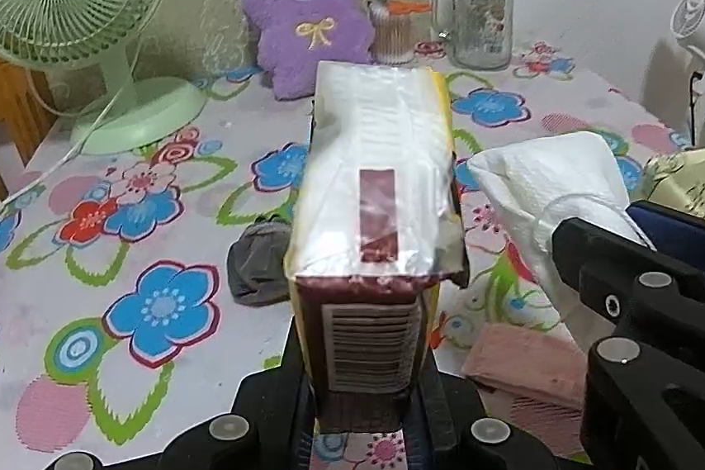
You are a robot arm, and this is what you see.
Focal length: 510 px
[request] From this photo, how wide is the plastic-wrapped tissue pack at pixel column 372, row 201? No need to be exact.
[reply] 1 inch
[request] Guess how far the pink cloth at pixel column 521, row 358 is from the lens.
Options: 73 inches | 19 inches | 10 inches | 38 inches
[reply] 10 inches
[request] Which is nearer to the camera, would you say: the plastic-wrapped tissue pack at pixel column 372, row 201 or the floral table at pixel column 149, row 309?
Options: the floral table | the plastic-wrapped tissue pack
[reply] the plastic-wrapped tissue pack
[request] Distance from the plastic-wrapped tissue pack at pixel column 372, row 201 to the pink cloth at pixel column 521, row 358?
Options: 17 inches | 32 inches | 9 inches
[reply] 9 inches
